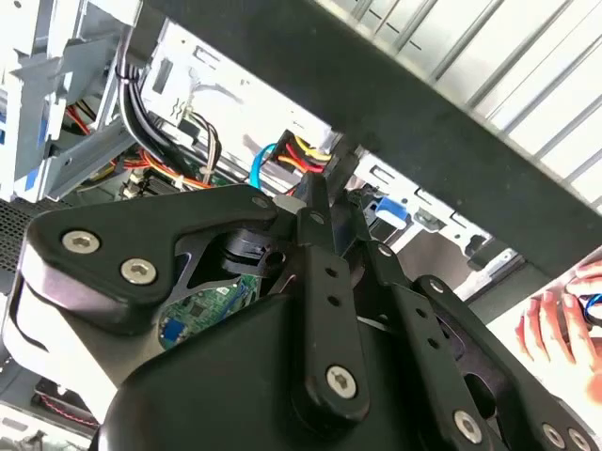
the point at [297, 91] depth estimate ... 6 inches
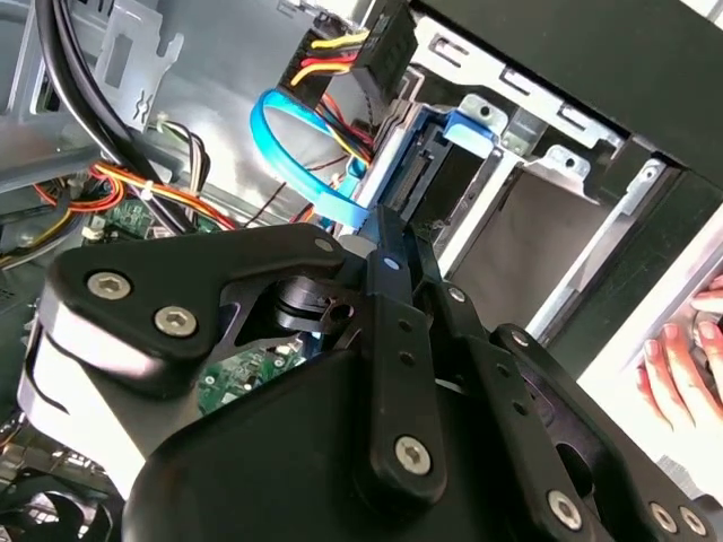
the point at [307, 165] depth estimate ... 12 inches
